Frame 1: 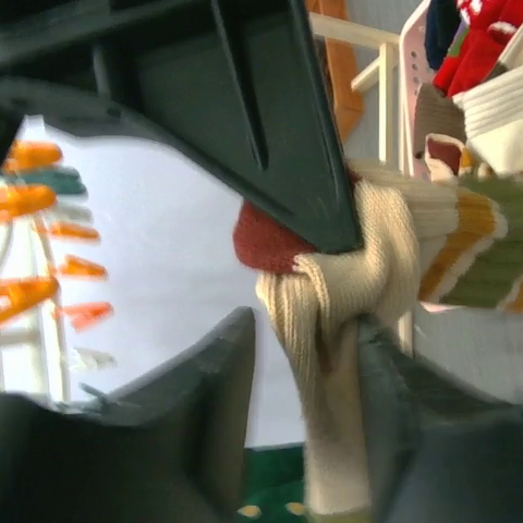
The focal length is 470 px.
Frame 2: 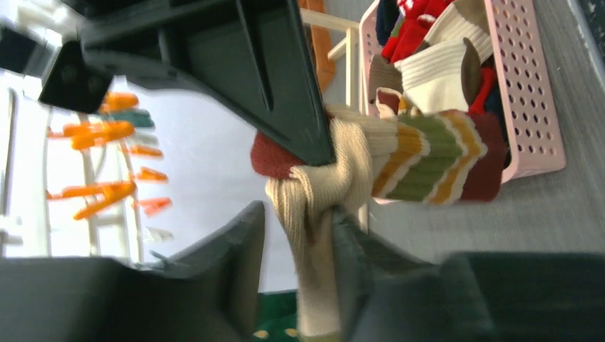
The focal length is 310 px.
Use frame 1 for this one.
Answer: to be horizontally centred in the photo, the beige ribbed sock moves left.
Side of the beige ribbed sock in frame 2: right.
